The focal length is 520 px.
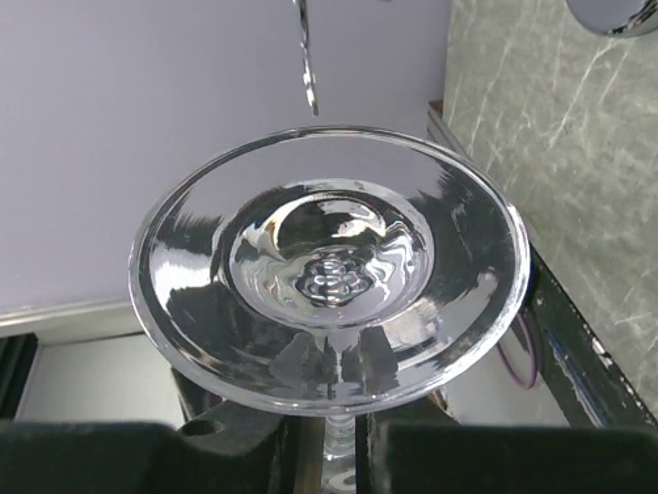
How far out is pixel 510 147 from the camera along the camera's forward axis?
58.1 centimetres

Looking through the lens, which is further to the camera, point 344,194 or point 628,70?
point 628,70

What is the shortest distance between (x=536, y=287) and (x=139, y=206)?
63.4 cm

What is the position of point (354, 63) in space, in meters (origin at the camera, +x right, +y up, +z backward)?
(0.039, 0.272, -0.769)

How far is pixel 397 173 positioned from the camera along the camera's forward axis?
11.2 centimetres

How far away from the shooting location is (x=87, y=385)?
2921mm

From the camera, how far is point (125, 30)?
0.698 meters

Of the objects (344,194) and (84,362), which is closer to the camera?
(344,194)

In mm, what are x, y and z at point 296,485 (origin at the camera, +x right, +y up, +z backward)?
(-4, -34, -72)

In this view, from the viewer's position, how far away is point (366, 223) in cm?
11.5

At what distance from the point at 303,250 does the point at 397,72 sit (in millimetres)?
731

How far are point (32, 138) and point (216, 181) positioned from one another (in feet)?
2.582

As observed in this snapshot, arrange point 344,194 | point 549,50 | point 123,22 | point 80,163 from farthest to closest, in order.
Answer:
1. point 80,163
2. point 123,22
3. point 549,50
4. point 344,194

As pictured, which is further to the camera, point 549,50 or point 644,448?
point 549,50

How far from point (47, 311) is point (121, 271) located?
163mm

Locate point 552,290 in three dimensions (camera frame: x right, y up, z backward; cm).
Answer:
(23.4, -4.5, -52.3)

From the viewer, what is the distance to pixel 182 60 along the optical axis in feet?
2.400

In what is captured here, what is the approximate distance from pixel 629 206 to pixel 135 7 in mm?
630

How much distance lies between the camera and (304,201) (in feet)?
0.379

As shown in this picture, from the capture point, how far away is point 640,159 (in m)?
0.367

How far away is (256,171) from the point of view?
0.115 m

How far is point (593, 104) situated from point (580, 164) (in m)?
0.054

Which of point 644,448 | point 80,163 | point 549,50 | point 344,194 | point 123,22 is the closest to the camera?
point 644,448
